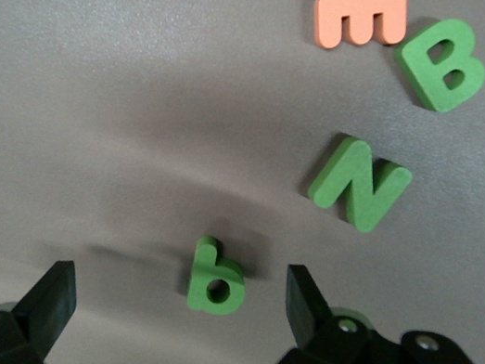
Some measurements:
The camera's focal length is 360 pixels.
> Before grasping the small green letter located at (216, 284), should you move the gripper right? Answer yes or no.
yes
